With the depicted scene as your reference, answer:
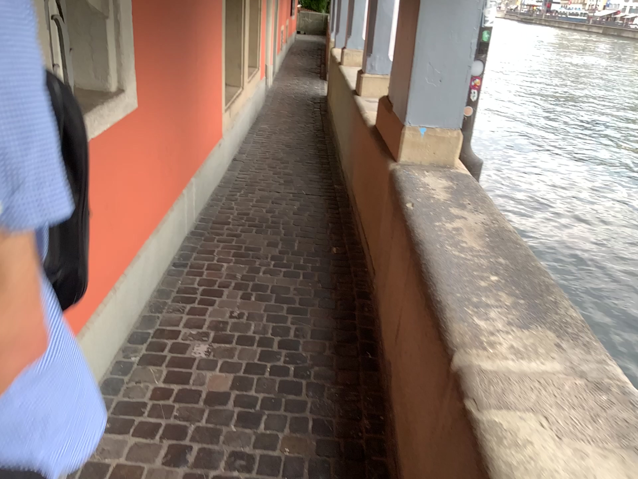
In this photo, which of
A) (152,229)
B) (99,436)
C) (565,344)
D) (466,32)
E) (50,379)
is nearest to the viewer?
(50,379)

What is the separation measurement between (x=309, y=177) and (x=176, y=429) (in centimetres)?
305

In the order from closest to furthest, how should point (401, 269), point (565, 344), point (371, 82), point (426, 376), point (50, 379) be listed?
point (50, 379)
point (565, 344)
point (426, 376)
point (401, 269)
point (371, 82)

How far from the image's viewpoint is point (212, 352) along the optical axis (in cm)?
224

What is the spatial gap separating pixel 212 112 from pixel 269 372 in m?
2.36

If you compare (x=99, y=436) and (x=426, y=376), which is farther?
(x=426, y=376)

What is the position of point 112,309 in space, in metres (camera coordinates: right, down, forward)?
(-0.80, 0.28, 2.11)

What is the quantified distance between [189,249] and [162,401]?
4.29 ft

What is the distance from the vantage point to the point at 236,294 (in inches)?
106

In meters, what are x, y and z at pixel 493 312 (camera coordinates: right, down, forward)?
(0.49, 0.20, 1.44)

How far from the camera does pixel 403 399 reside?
1.69m

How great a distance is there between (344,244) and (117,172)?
1.65m

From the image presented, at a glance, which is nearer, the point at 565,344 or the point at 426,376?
the point at 565,344

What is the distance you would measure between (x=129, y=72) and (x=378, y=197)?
128 centimetres

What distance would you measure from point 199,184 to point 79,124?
119 inches

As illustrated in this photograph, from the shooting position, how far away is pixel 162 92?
263 centimetres

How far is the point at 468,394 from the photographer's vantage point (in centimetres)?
114

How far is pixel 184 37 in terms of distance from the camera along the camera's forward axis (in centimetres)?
294

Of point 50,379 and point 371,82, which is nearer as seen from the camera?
point 50,379

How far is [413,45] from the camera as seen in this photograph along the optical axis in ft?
8.45

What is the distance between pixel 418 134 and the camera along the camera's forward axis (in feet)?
8.81

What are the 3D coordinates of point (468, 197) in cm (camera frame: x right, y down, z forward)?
(66, -18, 228)

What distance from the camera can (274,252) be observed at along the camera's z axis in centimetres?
318
